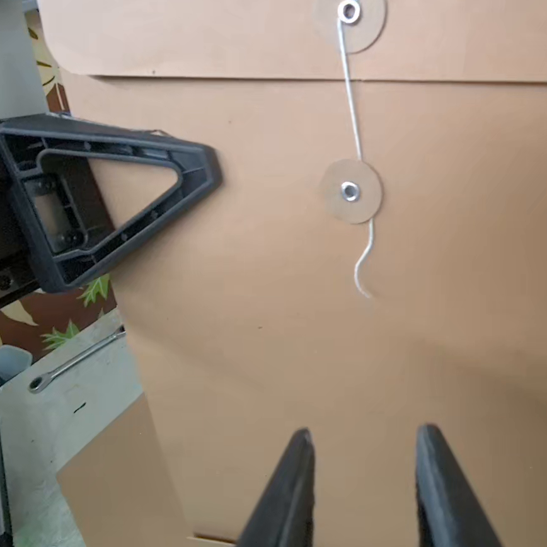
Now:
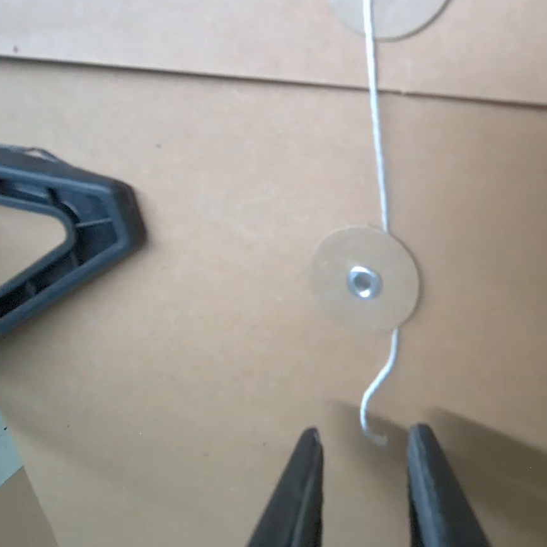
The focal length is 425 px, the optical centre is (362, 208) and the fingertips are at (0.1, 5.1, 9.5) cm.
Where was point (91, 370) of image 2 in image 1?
[185, 273]
